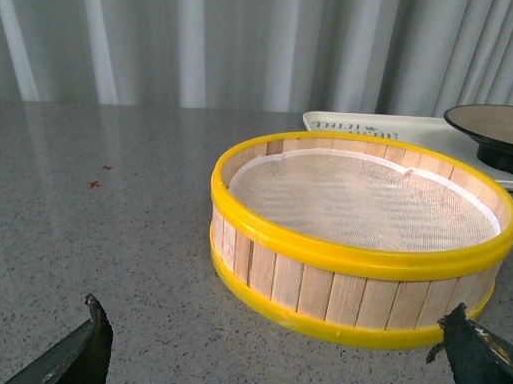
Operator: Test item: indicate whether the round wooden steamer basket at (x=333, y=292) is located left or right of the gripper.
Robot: right
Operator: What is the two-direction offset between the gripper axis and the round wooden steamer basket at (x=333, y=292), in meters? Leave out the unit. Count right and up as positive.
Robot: (0.045, -0.067)
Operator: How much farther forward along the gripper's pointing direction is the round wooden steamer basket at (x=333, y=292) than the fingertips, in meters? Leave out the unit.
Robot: 0.102
